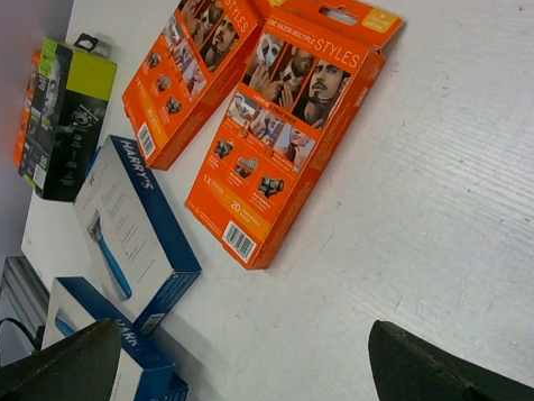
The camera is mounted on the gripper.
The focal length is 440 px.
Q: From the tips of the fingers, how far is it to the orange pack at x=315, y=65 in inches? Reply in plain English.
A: My estimate: 8.6 inches.
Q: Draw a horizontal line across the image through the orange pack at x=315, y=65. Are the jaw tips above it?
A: No.
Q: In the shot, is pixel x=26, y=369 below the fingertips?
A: Yes.
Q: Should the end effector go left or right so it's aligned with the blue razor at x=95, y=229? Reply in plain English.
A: Left for the blue razor at x=95, y=229.
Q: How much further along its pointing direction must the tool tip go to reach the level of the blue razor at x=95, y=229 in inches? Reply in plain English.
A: Roughly 10.4 inches ahead of the tips.
